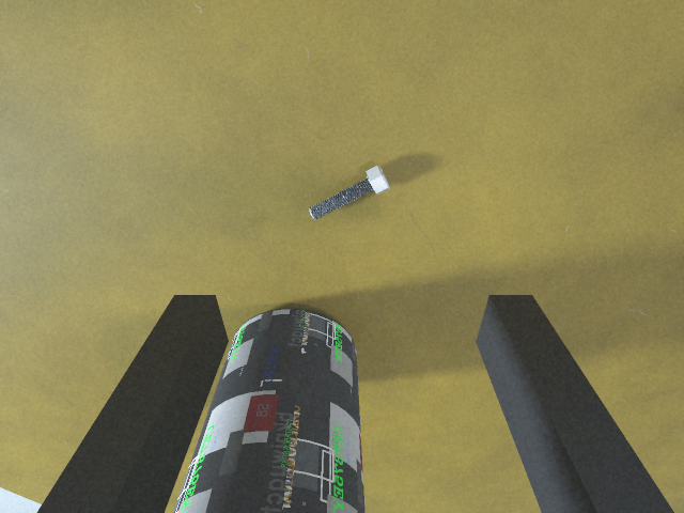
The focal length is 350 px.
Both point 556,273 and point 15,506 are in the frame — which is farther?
point 15,506

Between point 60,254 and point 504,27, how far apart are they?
0.197 m

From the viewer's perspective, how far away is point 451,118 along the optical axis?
0.127 metres

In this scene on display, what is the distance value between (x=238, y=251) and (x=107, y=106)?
0.071 meters

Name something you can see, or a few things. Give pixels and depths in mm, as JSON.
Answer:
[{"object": "can", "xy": [281, 422], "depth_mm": 121}, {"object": "bolt", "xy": [352, 192], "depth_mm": 135}]

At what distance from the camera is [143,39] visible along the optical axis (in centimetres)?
11.3

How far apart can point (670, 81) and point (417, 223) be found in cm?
9.8

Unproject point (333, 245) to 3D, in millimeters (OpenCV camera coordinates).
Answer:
(-4, -5, 156)

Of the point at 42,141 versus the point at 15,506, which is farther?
the point at 15,506

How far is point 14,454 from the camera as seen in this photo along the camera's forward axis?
247 mm

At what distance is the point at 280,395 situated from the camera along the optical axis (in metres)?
0.129

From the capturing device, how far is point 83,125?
0.419 feet

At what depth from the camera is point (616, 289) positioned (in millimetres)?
170

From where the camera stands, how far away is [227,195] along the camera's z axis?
0.468 ft

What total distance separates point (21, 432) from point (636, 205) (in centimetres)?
37.0

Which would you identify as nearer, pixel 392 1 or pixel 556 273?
pixel 392 1

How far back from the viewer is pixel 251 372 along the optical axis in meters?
0.140

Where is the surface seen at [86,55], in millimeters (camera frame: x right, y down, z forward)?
(-84, -66, 116)
